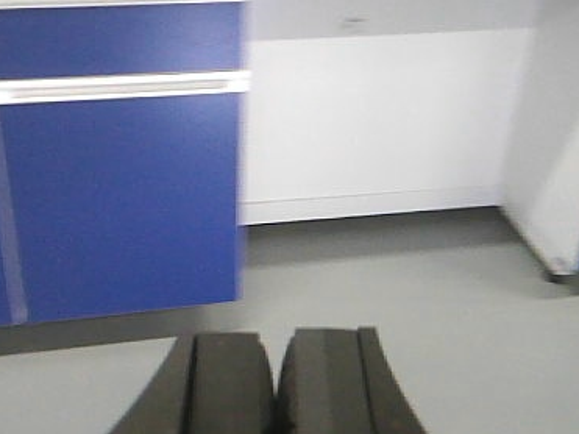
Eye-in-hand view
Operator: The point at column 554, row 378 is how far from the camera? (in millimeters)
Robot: 1404 mm
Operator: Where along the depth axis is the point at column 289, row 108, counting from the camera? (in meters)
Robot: 1.630 m
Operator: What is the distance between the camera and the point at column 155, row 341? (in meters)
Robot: 1.469 m
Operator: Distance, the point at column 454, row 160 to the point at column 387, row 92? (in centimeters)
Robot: 25.2 cm
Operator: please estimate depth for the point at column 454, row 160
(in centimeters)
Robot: 177.9 cm
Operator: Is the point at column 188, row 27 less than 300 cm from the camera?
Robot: yes
